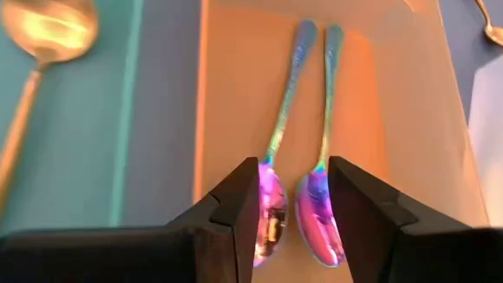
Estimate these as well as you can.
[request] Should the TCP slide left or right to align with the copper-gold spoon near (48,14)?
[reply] Left.
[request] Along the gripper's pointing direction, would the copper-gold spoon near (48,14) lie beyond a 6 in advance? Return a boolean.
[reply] false
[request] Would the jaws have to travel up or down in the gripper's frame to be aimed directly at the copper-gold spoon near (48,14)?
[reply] Up.
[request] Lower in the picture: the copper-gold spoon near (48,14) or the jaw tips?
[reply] The jaw tips.
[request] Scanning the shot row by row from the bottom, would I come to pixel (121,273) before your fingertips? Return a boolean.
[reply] True.
